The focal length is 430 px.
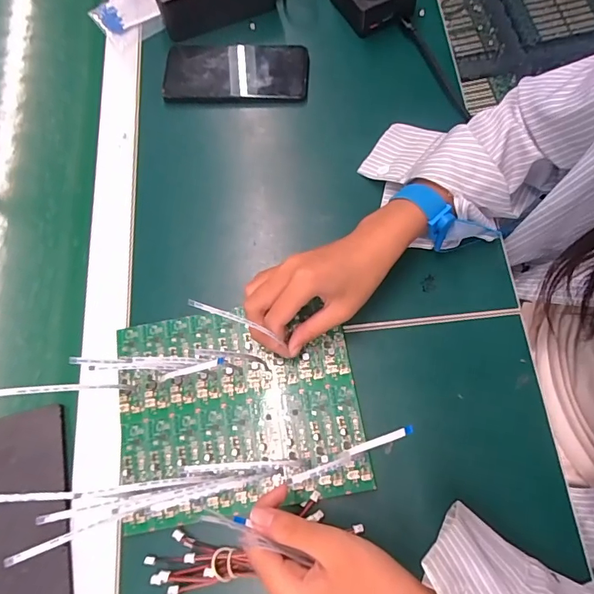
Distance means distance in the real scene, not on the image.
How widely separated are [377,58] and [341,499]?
44.6 cm

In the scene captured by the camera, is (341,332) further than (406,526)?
Yes

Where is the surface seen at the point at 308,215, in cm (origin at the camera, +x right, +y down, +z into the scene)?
(1.1, -7.8, 42.3)

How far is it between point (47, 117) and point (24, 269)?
0.18 meters

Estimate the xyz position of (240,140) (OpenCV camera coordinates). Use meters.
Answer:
(-0.057, -0.158, 0.446)

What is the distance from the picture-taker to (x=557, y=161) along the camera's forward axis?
13.54 inches

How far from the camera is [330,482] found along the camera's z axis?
33.5cm

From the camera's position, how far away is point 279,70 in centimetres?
46.7

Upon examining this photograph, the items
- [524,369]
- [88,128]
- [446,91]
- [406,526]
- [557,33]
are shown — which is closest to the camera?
[406,526]

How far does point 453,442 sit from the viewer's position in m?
0.34

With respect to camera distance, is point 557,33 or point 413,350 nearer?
point 413,350

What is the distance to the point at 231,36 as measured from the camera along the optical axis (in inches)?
19.44

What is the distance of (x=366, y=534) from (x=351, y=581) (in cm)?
8.2

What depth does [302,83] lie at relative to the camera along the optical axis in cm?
46.3

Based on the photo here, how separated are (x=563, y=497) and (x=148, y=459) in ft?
1.06

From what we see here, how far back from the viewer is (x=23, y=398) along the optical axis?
0.38 metres

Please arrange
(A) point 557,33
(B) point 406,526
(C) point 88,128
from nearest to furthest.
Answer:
(B) point 406,526
(C) point 88,128
(A) point 557,33

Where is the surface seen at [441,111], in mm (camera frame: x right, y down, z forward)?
(144, -183, 431)

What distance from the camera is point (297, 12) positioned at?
51.0cm

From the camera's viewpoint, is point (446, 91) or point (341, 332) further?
point (446, 91)

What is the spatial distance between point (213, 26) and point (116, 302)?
0.33 metres

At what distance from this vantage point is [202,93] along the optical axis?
0.46 meters

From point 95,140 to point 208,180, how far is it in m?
0.15
